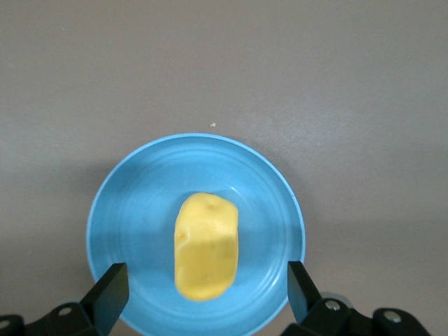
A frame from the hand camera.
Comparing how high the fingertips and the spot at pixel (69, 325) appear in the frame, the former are higher.
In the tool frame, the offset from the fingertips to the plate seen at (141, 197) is 0.069 metres left, 0.021 metres up and 0.098 metres forward.
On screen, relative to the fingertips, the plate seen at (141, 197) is higher.
